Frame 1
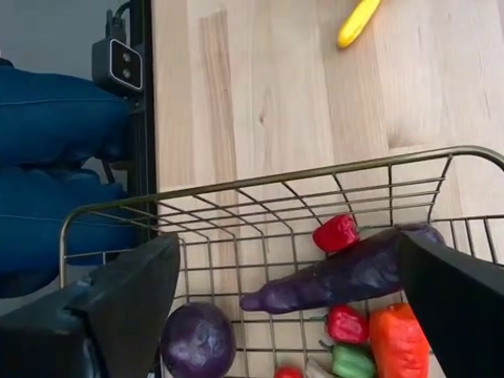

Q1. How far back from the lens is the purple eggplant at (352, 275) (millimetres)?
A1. Approx. 254mm

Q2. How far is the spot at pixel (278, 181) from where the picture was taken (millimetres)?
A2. Approx. 193mm

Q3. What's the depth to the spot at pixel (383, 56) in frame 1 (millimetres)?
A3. Approx. 299mm

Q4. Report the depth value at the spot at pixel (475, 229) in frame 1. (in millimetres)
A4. Approx. 263mm

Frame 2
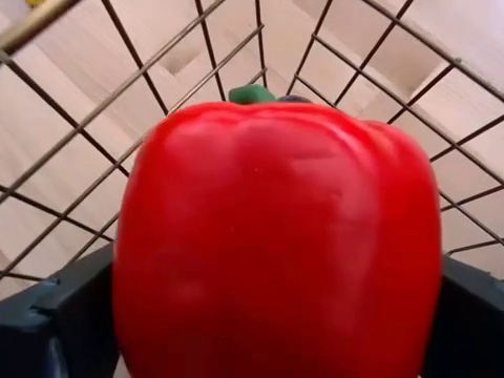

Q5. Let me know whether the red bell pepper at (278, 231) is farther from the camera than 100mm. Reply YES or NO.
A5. NO

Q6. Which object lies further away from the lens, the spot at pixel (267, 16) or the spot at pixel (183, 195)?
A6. The spot at pixel (267, 16)

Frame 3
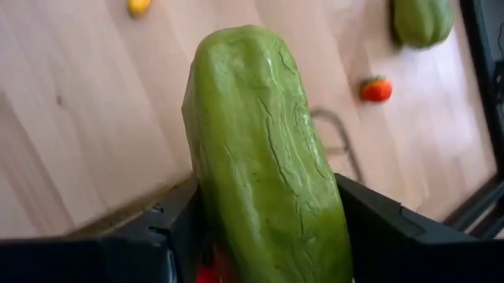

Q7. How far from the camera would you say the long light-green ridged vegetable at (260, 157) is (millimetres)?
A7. Approx. 75mm

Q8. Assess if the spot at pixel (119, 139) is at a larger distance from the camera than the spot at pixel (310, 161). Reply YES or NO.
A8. YES

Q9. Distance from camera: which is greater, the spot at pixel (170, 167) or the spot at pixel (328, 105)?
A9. The spot at pixel (328, 105)

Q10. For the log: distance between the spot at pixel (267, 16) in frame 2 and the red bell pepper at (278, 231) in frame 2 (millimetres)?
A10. Approx. 208mm

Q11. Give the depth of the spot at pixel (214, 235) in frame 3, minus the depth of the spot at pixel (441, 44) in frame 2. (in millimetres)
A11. -153mm

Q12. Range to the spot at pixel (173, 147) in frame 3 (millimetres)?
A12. Approx. 246mm

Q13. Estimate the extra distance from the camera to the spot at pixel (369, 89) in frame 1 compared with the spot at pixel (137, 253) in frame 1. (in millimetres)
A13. Approx. 216mm

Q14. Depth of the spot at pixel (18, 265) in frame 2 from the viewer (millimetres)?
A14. Approx. 181mm

